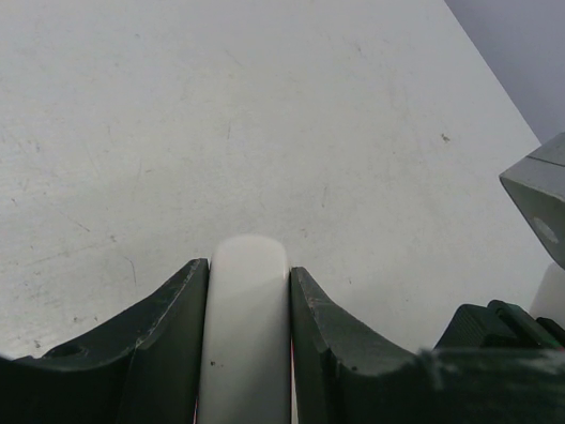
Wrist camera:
I want to know how far point (89, 275) is from the camera. [cm] 25.7 cm
Along the viewing direction, how far away is point (264, 400), in cm? 11.5 cm
From where this photo was taken, how far away is point (464, 232), in cm? 43.3 cm
How far away from the viewer does point (59, 142) sit, in cm? 28.4 cm
How far does point (90, 192) lie from the point of view of this shot, in cm? 27.9 cm
How far away from the viewer does point (139, 205) sit, in cm? 29.1 cm
Where along the depth axis is point (136, 149), counting from the camera, in cm? 30.8 cm
